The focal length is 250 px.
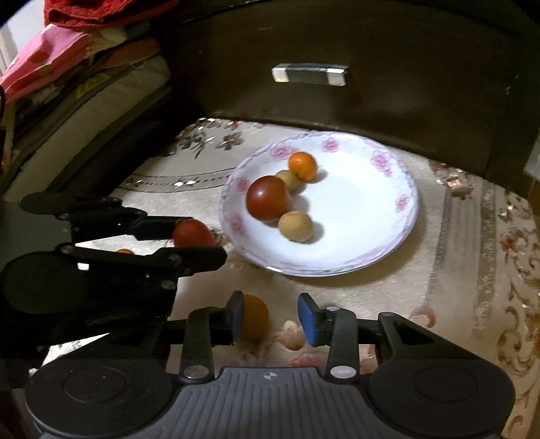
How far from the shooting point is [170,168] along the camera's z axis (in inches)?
13.47

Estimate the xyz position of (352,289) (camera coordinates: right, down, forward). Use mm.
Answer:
(63, 40, 184)

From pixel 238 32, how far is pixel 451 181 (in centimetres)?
31.2

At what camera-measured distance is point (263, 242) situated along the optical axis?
0.22m

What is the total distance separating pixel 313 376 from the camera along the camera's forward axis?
5.2 centimetres

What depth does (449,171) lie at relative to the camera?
22.3 cm

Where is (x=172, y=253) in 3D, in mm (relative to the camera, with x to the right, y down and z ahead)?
(-59, 9, 141)

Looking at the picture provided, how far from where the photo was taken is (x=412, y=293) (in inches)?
6.63

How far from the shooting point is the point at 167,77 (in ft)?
1.19

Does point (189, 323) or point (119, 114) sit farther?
point (119, 114)

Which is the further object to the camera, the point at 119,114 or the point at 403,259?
the point at 119,114

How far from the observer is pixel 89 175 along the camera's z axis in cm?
30.9

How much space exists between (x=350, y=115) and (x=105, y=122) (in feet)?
1.19

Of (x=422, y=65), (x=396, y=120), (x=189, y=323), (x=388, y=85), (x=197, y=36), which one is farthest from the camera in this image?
(x=197, y=36)

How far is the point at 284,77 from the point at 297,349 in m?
0.28

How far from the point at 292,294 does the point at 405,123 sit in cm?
22.1

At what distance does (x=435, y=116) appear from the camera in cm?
19.9

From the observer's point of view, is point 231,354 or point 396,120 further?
point 396,120

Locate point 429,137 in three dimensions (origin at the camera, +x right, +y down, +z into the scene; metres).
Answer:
(0.176, -0.112, 0.222)

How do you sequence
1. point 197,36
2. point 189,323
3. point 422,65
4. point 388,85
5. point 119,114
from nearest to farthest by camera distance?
point 189,323, point 422,65, point 388,85, point 197,36, point 119,114

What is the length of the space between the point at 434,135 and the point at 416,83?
0.204ft

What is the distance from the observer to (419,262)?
18.2 centimetres

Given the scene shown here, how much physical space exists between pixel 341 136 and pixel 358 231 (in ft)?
0.38
